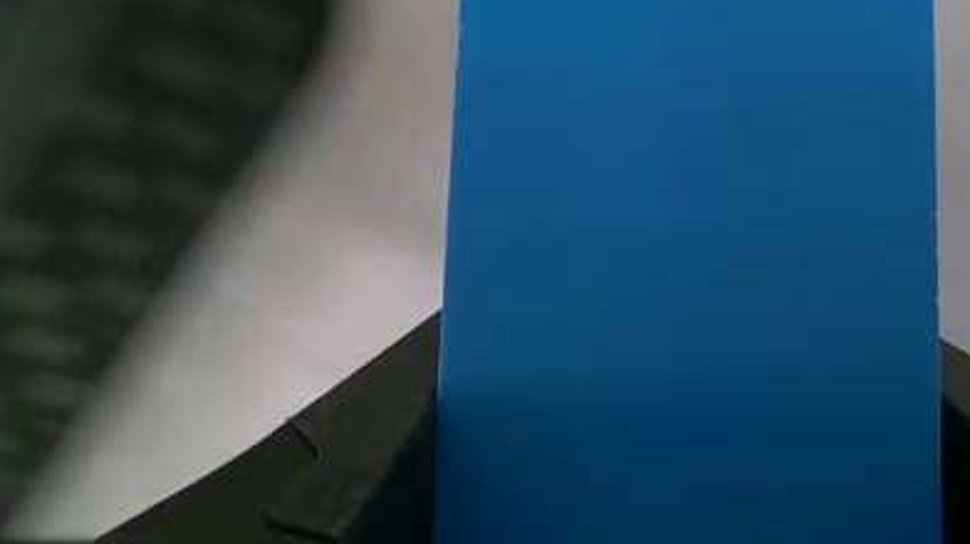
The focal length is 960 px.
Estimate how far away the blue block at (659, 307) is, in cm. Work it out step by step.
Actual size ≈ 3.8 cm
Edges: (446, 307), (934, 307)
Size in pixels = 934 - 446 = 488 px
Distance from the camera = focal length × actual size / size in pixels = 960 × 3.8 / 488 = 7.5 cm
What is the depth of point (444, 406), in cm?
7.9
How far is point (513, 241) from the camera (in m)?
0.078
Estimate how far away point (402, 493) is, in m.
0.070
